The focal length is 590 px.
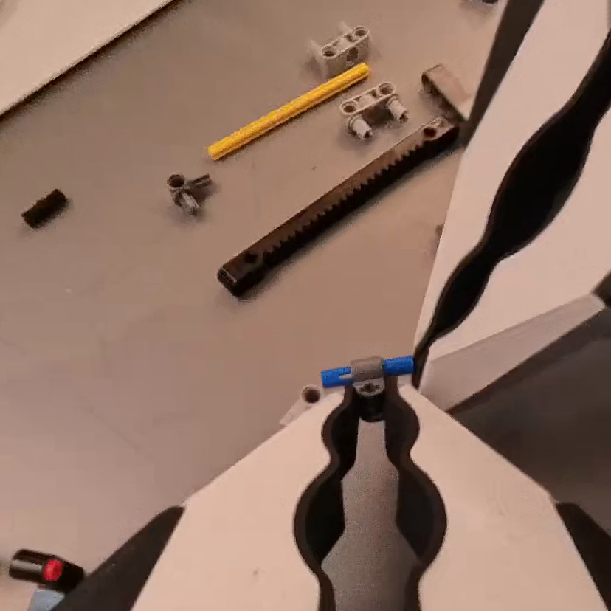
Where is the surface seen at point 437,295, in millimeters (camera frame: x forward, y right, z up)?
(145, 33, 1)

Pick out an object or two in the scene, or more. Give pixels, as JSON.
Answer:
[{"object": "small grey connector", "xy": [369, 374]}]

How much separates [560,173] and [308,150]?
0.394 ft

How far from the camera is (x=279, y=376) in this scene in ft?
0.614

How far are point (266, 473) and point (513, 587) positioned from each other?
0.149 ft

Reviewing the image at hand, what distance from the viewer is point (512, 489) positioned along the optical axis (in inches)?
3.56

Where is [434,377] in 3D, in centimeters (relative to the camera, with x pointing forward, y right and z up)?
(14.4, 3.2, -1.8)

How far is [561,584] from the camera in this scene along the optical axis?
0.230 feet

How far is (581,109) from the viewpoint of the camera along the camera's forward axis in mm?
125

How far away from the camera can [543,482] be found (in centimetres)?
15.7

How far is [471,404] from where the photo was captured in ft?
0.474

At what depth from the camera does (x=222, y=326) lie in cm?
20.1

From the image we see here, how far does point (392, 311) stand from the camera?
0.197 meters
